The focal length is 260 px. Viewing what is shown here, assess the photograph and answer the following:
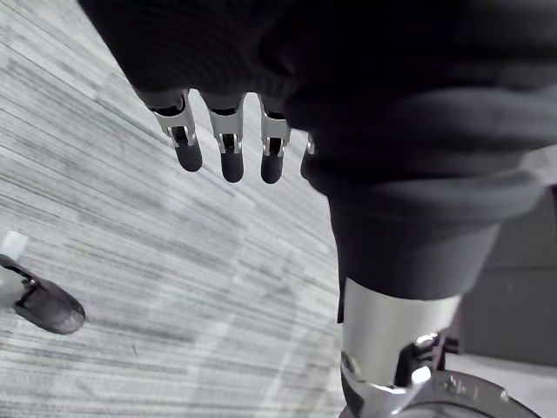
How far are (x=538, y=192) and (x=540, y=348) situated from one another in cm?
139.8

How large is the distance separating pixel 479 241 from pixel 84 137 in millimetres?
646

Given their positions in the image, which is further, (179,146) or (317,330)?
(317,330)

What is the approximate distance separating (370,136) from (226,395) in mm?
756

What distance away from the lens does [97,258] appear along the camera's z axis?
503mm

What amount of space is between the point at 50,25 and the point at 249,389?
907 mm

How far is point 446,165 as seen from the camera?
4.8 centimetres

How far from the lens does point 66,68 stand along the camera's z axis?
1.645 ft

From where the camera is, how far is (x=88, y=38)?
0.53m

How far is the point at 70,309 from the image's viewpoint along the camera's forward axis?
1.458ft

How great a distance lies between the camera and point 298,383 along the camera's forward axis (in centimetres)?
78.0

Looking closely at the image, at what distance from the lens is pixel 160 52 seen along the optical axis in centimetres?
6.4

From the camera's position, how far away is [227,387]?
640 millimetres

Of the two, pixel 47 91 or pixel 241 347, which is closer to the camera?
pixel 47 91

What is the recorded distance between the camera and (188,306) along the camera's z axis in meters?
0.60

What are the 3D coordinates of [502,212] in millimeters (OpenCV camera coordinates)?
(47, -1, 56)

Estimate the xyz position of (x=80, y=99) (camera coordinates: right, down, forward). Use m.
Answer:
(-0.400, -0.229, 0.512)

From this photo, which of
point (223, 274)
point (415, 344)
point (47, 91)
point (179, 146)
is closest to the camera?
point (415, 344)

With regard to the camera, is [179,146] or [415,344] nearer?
[415,344]

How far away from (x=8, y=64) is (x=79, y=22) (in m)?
0.16

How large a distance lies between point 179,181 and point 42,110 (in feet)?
0.87

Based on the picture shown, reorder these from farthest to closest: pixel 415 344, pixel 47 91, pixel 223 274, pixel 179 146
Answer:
pixel 223 274
pixel 47 91
pixel 179 146
pixel 415 344

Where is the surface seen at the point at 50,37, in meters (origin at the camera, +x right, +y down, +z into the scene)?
(-0.445, -0.342, 0.489)
